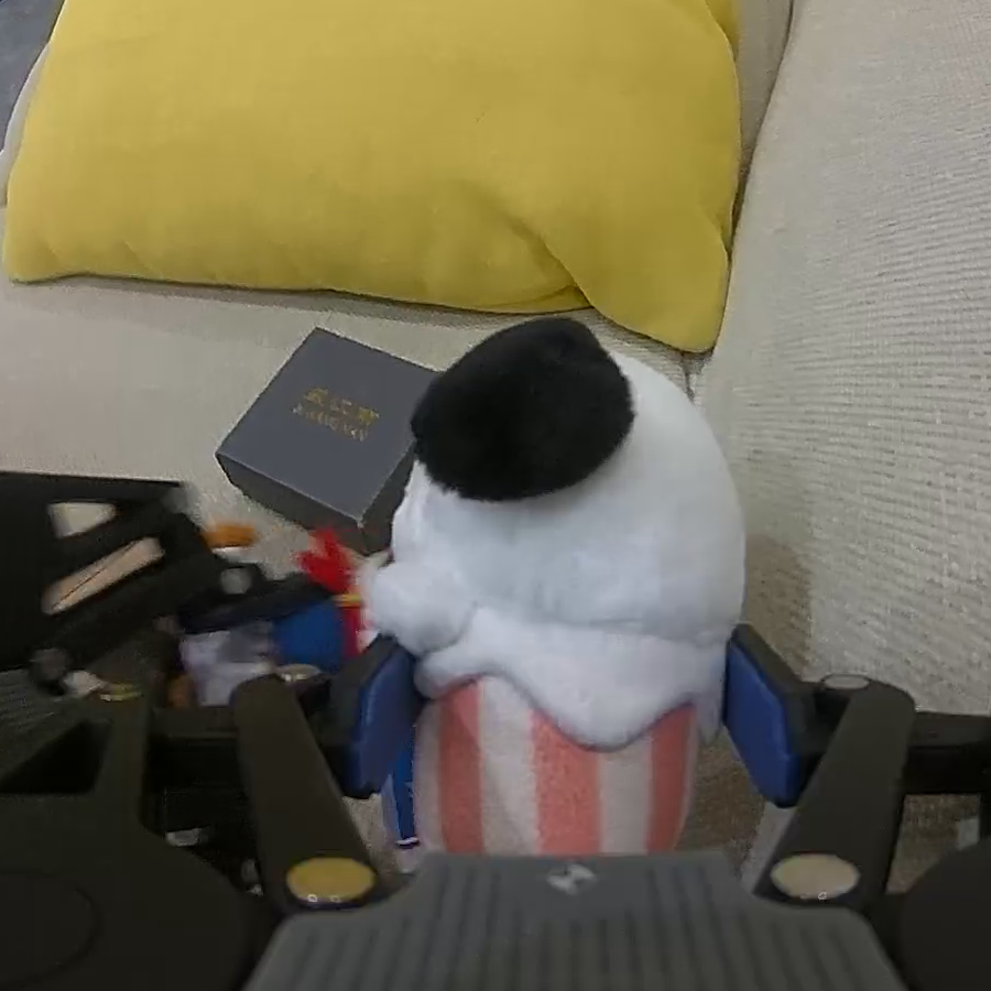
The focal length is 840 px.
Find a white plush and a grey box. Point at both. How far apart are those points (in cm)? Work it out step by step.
White plush: pixel (579, 542), depth ≈ 11.3 cm
Grey box: pixel (326, 432), depth ≈ 32.2 cm
Gap in the image plane ≈ 10.2 cm
Depth gap = 32.2 - 11.3 = 20.9 cm
Distance = √(gap in the image plane² + depth gap²) = √(10.2² + 20.9²) = 23.3 cm
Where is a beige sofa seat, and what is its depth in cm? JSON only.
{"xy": [40, 355], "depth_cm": 41.8}
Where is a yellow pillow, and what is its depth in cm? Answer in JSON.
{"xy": [414, 35], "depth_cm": 35.6}
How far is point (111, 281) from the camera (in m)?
0.448
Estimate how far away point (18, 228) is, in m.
0.424
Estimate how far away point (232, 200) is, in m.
0.383
